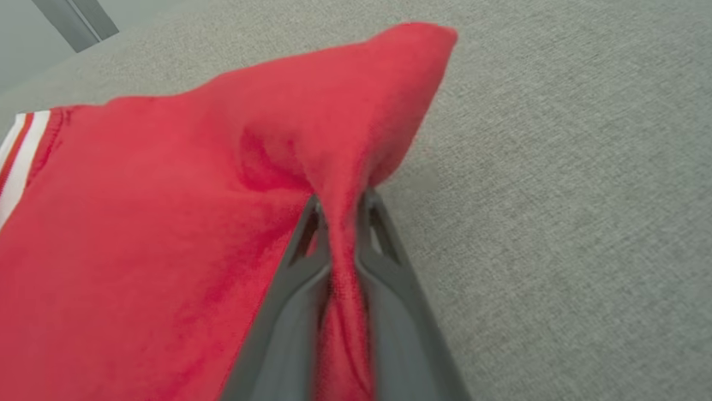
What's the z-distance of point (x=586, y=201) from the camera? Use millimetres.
156 mm or so.
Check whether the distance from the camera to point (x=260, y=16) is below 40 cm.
yep
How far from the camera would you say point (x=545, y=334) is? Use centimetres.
The depth is 13.4 cm.
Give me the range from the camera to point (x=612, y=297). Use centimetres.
It's roughly 13.6 cm from the lens.
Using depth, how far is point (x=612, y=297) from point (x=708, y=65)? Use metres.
approx 0.124 m
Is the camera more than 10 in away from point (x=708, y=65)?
nope
